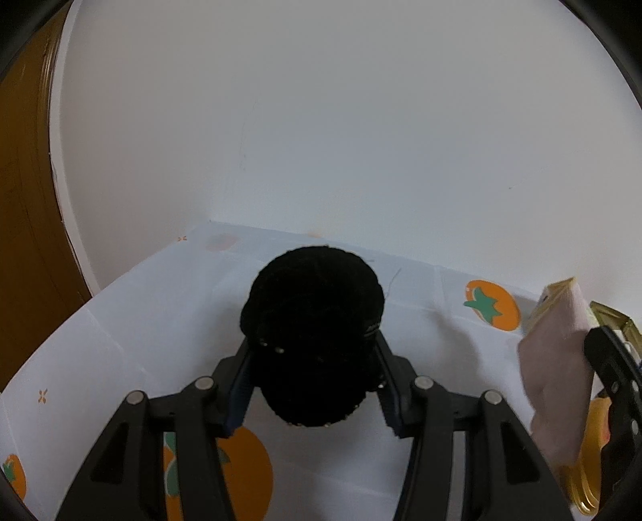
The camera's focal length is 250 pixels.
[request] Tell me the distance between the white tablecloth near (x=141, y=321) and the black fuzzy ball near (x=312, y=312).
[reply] 210 millimetres.
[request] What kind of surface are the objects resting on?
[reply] They are on a surface with a white covering printed with orange fruit.
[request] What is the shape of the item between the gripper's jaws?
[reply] Round, like a ball
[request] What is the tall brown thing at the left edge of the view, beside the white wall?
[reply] It appears to be a brown wooden door.
